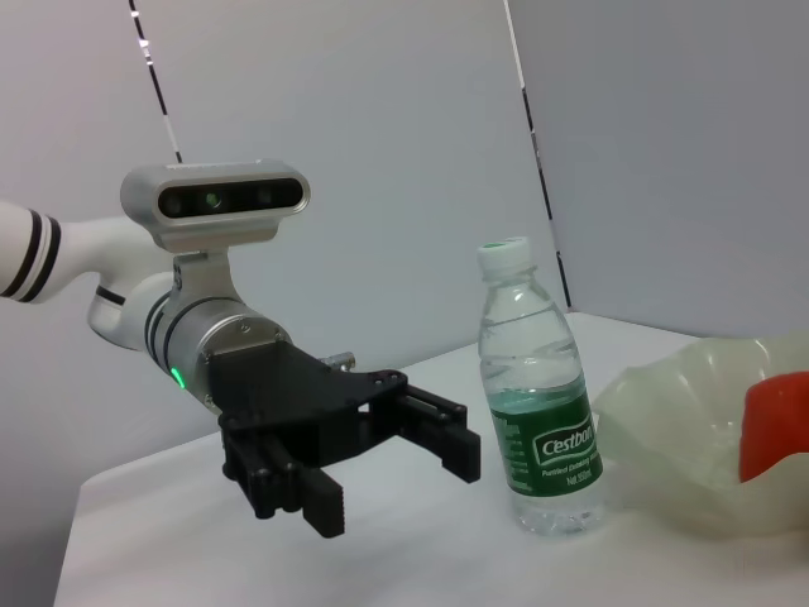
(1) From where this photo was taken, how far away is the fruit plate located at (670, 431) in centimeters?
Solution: Around 51.6 centimeters
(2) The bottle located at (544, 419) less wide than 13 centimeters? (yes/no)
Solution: Yes
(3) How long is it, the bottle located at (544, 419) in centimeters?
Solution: Around 17.6 centimeters
